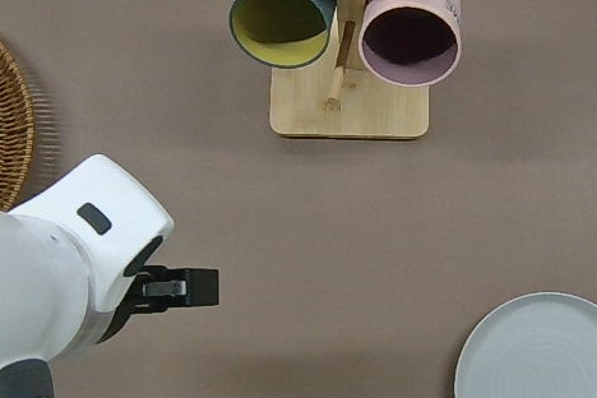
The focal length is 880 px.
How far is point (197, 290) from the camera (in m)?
0.615
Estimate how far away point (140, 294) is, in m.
0.594
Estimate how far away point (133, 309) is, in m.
0.586
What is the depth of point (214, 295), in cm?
64.7
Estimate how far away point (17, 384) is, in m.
0.418
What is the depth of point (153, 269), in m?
0.637
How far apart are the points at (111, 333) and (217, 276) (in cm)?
10.1
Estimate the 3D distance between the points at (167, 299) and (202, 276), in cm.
3.8
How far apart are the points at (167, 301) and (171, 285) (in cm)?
3.9
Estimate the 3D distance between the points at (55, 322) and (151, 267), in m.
0.171
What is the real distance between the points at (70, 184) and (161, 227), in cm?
5.8
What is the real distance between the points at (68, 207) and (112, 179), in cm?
3.0
